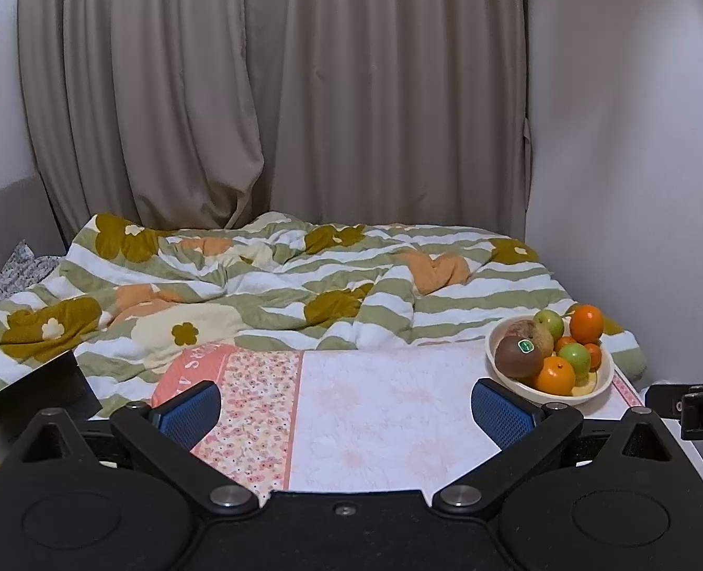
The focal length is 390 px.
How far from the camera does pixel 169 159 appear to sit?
1360mm

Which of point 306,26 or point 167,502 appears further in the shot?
point 306,26

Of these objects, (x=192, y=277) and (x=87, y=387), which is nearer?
(x=87, y=387)

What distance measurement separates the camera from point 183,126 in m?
1.343

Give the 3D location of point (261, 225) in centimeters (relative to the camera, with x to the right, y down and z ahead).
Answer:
(-34.7, -23.3, 148.0)

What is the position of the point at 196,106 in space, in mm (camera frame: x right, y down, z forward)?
(-580, -678, 1281)

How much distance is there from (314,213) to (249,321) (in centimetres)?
84.7

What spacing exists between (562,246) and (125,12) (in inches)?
75.26

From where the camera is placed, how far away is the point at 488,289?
1090mm

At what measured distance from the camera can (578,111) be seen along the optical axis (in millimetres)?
1067

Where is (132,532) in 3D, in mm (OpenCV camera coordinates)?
(-34, 38, 45)

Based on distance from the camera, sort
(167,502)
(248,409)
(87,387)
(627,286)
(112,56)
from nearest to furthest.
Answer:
(167,502)
(248,409)
(87,387)
(627,286)
(112,56)

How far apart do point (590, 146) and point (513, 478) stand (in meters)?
1.333

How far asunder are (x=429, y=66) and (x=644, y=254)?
1.056 meters

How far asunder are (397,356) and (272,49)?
1310 mm

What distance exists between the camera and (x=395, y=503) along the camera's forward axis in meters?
0.060

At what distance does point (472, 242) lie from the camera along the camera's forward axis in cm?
136.3

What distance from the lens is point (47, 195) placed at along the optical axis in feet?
4.401

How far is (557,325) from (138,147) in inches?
60.27

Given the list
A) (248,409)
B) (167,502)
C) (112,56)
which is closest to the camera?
(167,502)

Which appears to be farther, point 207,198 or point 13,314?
point 207,198

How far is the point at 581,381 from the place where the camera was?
474mm

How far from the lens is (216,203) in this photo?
1.523 metres
